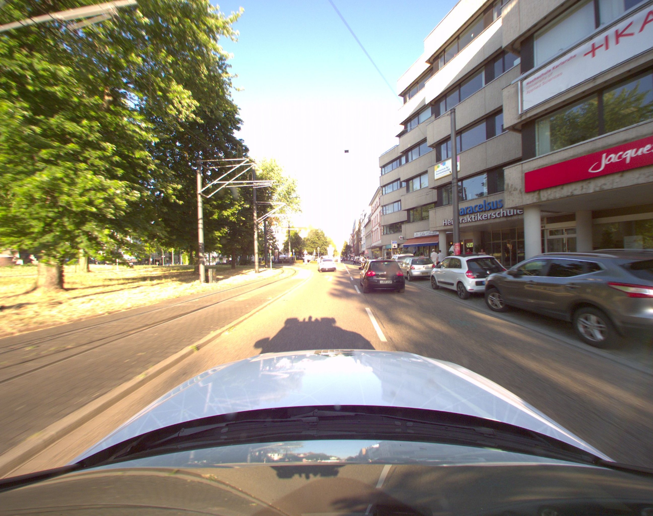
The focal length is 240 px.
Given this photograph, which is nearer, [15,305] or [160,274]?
[15,305]

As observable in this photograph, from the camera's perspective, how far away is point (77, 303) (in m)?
7.63

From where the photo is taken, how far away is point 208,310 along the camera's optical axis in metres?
7.28

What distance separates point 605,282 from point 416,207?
29.0 meters

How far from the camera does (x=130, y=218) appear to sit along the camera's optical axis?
35.2 feet

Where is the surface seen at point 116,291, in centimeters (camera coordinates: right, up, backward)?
(-891, -142, -1012)

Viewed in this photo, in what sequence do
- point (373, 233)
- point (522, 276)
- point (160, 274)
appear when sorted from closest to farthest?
1. point (522, 276)
2. point (160, 274)
3. point (373, 233)

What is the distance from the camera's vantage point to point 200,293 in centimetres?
1140

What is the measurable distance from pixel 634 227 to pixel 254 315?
23595 millimetres

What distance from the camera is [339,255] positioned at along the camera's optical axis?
5654 centimetres

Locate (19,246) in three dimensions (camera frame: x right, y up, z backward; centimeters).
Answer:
(-1126, 35, -882)

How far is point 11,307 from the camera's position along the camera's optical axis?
21.7ft

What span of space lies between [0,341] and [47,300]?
3989 millimetres

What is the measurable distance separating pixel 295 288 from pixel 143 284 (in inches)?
315

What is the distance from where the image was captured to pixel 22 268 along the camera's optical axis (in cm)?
2527

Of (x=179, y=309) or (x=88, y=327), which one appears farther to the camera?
(x=179, y=309)

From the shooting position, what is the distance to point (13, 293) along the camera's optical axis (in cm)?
925

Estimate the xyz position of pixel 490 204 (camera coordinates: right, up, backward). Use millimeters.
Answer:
(11374, 3669, -17472)

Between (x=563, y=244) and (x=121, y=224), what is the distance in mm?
24737

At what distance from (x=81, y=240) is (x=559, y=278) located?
14750mm

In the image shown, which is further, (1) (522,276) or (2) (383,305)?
(2) (383,305)

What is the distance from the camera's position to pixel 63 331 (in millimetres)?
5476

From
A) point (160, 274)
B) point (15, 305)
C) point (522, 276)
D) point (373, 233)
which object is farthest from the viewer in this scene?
point (373, 233)
